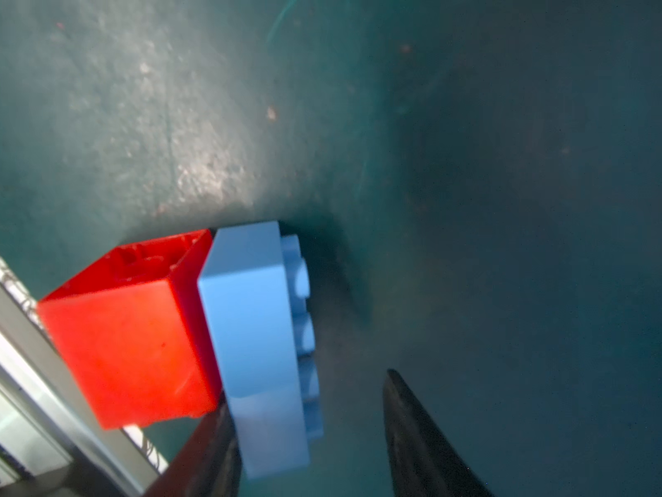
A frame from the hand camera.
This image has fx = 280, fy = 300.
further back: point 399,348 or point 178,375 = point 399,348
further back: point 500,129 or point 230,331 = point 500,129
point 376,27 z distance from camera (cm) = 7
